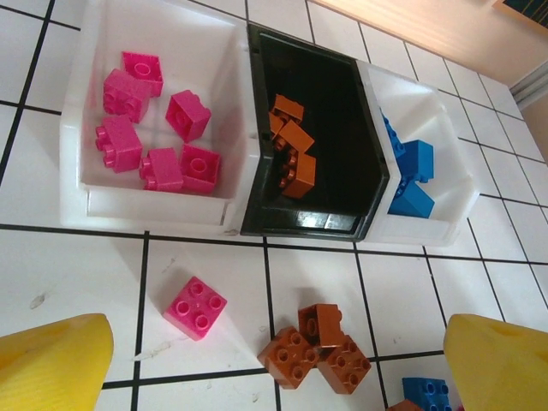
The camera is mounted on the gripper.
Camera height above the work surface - 258 millimeters.
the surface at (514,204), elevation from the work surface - 0 millimeters.
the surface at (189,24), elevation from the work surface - 66 millimeters.
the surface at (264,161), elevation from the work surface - 76 millimeters.
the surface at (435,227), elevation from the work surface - 42 millimeters.
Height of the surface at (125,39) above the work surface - 34 millimeters.
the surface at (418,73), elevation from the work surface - 0 millimeters.
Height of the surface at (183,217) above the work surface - 36 millimeters.
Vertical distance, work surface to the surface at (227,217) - 40 millimeters.
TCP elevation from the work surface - 169 millimeters.
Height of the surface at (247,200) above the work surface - 52 millimeters.
